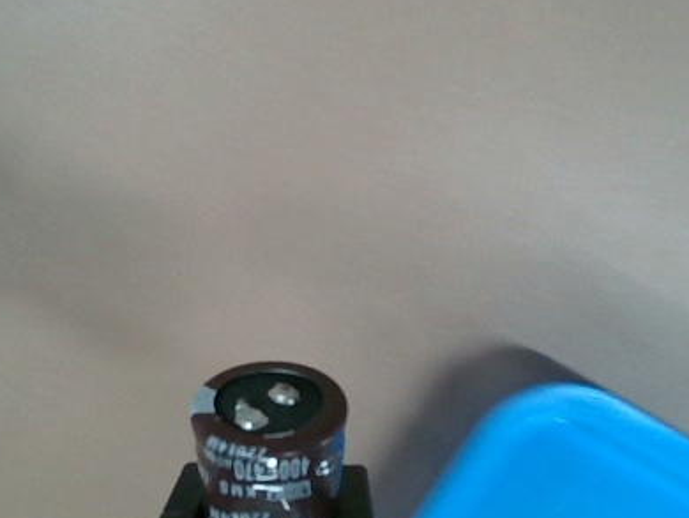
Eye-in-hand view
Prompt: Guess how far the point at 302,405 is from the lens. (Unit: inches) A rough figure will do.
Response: 5 in.

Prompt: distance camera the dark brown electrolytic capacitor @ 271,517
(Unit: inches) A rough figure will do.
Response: 5 in.

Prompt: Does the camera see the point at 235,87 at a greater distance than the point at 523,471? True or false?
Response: False.

